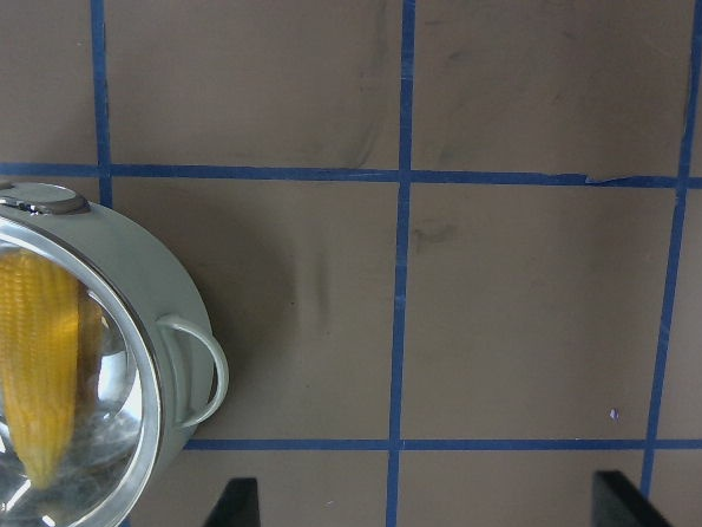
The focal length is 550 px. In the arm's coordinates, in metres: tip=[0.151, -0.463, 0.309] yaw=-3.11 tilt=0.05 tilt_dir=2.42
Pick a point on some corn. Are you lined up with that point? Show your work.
Corn: pixel (38, 290)
Where the gripper would land: (383, 306)
Error right in the image ≈ -0.232 m
Error up in the image ≈ 0.031 m
Image right, in the arm's axes = (cos(yaw), sin(yaw)) = (cos(-3.11), sin(-3.11)) = (-1.000, -0.032)
Image up, in the arm's axes = (-sin(yaw), cos(yaw)) = (0.032, -1.000)
Move = error right × image right + error up × image up = -0.232 × (-1.000, -0.032) + 0.031 × (0.032, -1.000) = (0.233, -0.024) m
Goal = tip + move = (0.151, -0.463) + (0.233, -0.024) = (0.384, -0.487) m
Distance to move = √(0.233² + (-0.024)²) = 0.234 m
Lined up (within 0.02 m)? 0.234 ≥ 0.02, so no
